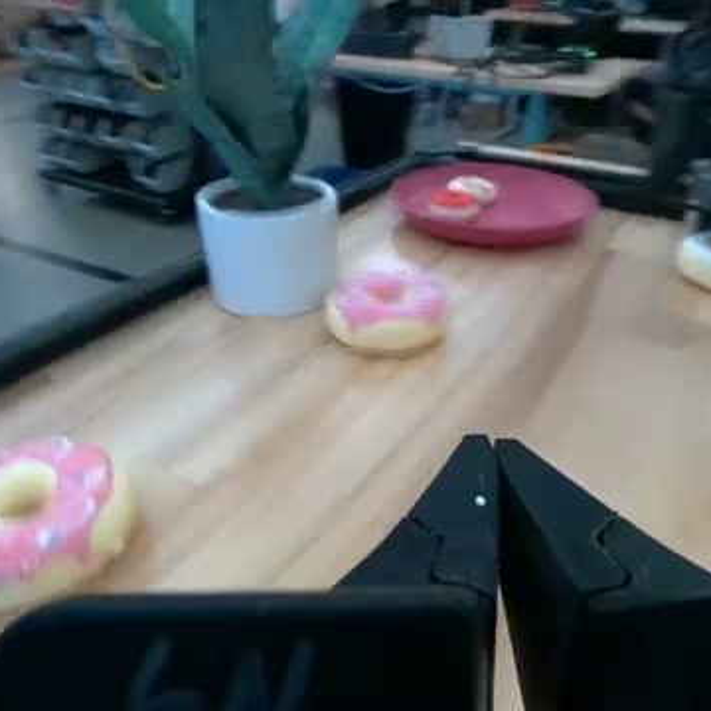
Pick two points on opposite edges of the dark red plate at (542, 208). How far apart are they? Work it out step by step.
Actual size ≈ 18.5 cm
Edges: (399, 204), (597, 204)
Size in pixels = 597 - 399 = 198 px
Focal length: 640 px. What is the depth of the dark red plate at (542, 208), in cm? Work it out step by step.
Distance from the camera = focal length * actual size / size in pixels = 640 * 18.5 / 198 = 59.8 cm
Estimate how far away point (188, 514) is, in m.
0.292
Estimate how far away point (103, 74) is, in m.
2.931
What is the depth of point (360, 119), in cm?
321.8
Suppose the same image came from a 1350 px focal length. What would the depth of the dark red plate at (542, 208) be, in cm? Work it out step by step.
Distance from the camera = focal length * actual size / size in pixels = 1350 * 18.5 / 198 = 126.1 cm
